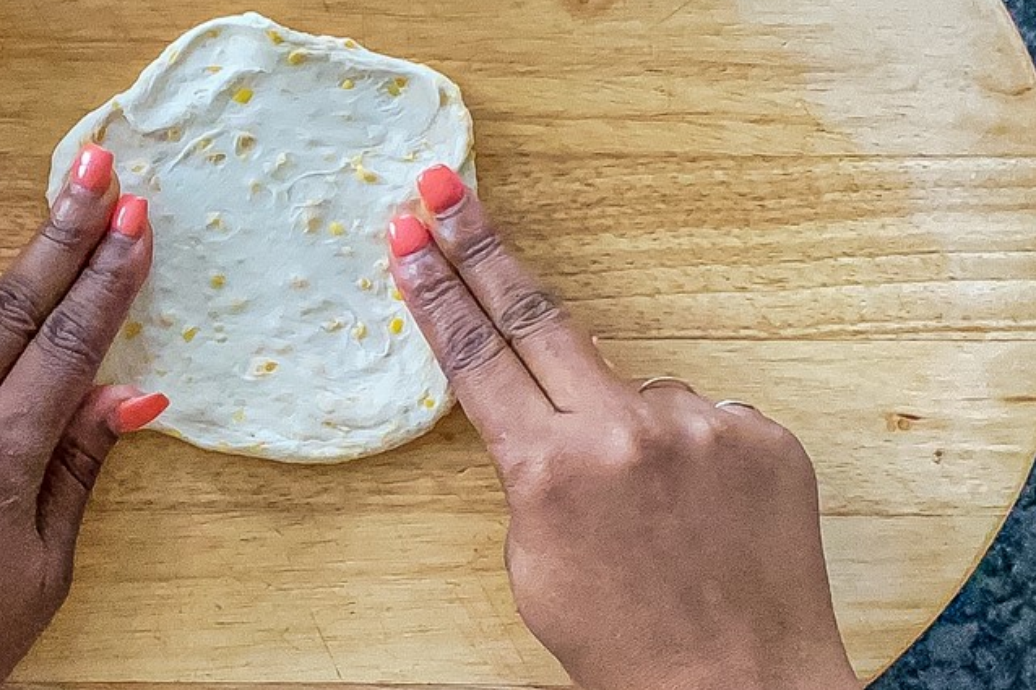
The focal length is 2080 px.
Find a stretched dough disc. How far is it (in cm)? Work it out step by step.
Position in the image: (278, 237)
Endpoints: (260, 13), (297, 458)
Size in the image = sqrt((297 - 260)^2 + (458 - 13)^2) = 447 px
Real size: about 11.3 cm
Depth = focal length * real size / size in the image = 2080 * 11.3 / 447 = 52.6 cm
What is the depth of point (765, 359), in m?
0.520
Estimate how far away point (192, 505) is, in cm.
52.7
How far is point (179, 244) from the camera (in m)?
0.529
